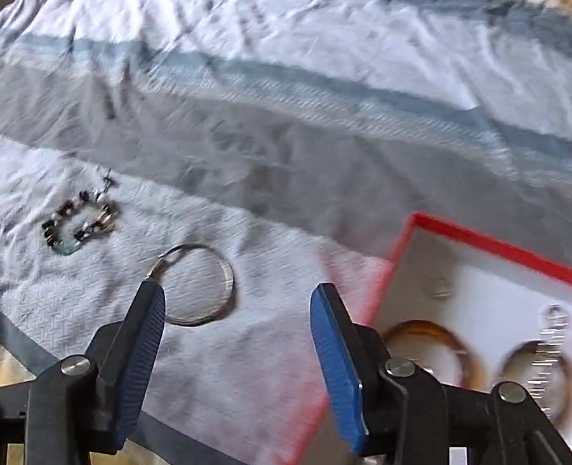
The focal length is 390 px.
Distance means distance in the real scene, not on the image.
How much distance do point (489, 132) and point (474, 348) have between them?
274 mm

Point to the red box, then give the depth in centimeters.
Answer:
[508, 255], 27.3 centimeters

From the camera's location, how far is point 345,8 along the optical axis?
2.063 feet

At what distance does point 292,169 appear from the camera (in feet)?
1.23

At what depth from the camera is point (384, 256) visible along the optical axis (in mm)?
314

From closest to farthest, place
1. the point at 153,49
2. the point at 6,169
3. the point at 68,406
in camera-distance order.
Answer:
1. the point at 68,406
2. the point at 6,169
3. the point at 153,49

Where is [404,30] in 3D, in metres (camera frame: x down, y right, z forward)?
(-0.336, 0.211, 0.583)

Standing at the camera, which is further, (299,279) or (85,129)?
(85,129)

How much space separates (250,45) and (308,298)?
1.358 ft

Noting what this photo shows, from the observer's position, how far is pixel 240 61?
1.659 ft

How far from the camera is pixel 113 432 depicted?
2.44 inches

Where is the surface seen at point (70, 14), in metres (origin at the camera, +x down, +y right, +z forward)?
(-0.476, -0.466, 0.667)

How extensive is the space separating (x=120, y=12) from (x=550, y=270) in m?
0.82

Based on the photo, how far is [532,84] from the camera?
492 millimetres

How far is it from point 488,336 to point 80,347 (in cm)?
30.8

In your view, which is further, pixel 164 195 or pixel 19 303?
pixel 164 195

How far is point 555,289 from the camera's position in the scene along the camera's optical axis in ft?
0.88

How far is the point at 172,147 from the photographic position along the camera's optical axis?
1.278 feet
